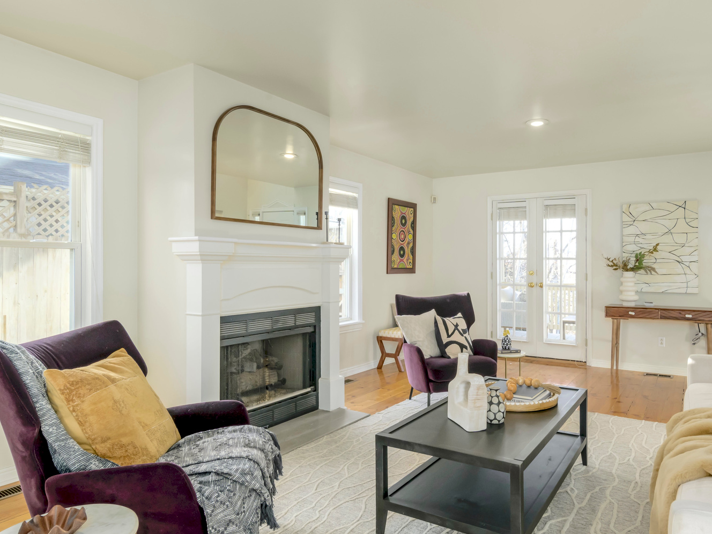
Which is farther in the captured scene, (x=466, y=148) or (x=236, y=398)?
(x=466, y=148)

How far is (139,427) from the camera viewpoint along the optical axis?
203 centimetres

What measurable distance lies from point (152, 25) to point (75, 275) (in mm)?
1521

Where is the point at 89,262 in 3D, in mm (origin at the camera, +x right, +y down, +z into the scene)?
(-1550, -34, 3216)

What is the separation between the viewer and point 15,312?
2986mm

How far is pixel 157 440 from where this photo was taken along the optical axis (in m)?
2.08

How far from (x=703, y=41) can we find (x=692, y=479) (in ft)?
7.04

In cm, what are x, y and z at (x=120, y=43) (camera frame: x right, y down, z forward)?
(-123, -119, 282)

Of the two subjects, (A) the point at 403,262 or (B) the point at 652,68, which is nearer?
(B) the point at 652,68

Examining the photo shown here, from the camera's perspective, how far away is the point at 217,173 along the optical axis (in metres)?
3.22

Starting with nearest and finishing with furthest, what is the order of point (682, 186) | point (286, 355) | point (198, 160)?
point (198, 160), point (286, 355), point (682, 186)

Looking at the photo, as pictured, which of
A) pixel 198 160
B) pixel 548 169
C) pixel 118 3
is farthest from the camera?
pixel 548 169

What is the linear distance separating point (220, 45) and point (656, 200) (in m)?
4.47

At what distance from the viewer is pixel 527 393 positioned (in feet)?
8.66

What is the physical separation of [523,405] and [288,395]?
6.22ft

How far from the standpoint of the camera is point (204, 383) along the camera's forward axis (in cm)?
313

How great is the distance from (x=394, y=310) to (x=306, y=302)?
2110mm

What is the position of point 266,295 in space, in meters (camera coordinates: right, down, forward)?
(-0.58, 0.19, 3.53)

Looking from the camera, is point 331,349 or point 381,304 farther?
point 381,304

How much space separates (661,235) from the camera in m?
4.84

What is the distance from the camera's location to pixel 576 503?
2.33m

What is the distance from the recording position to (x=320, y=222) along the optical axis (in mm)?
3936

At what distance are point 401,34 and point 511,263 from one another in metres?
4.00
